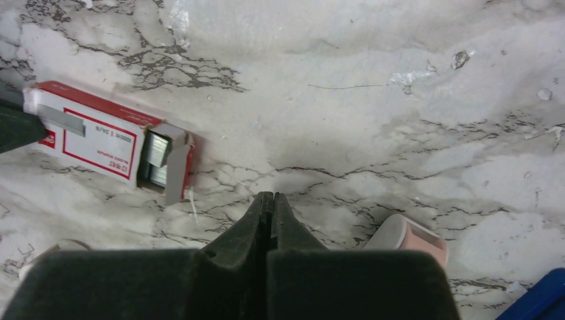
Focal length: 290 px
Measured end to end, the box is approximately 3.6 inches.
The breadth of the box is about 1.6 inches.
